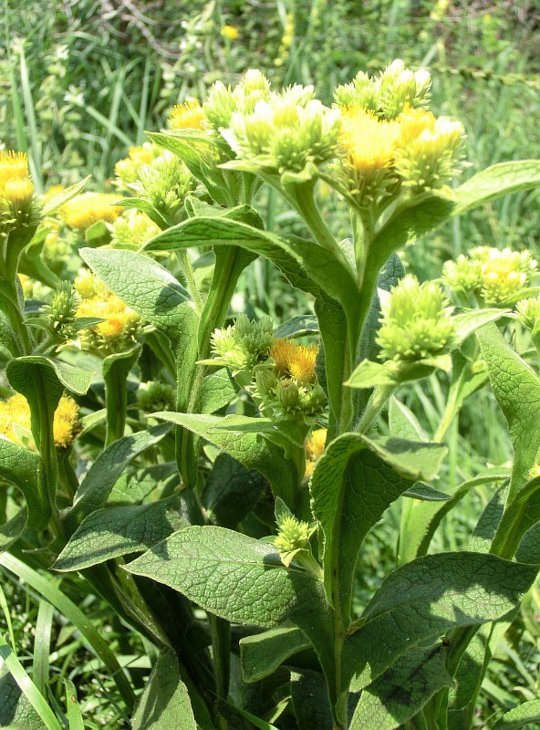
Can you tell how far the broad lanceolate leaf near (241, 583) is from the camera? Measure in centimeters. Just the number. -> 46.9
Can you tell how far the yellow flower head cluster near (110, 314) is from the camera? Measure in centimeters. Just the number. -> 56.6
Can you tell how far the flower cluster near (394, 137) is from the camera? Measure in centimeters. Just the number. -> 41.0
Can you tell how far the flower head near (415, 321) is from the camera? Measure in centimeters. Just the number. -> 40.9
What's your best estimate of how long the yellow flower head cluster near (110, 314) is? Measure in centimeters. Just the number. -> 4.2
